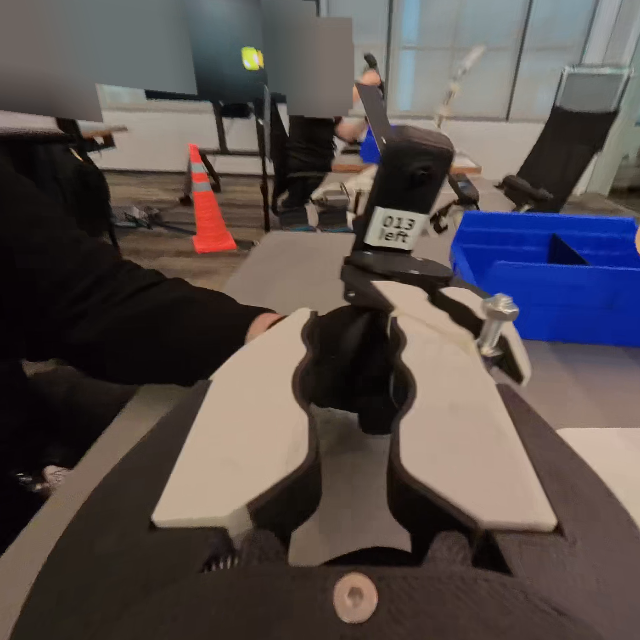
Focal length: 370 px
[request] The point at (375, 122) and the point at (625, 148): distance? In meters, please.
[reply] roughly 4.580 meters
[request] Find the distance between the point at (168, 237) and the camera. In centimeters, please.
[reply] roughly 321.8 centimeters
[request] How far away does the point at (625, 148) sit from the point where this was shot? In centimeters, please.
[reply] roughly 422.5 centimeters
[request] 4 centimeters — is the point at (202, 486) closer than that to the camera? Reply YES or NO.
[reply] NO
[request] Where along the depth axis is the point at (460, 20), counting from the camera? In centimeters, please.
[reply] roughly 415.3 centimeters
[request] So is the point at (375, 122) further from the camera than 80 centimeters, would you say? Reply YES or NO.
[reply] YES
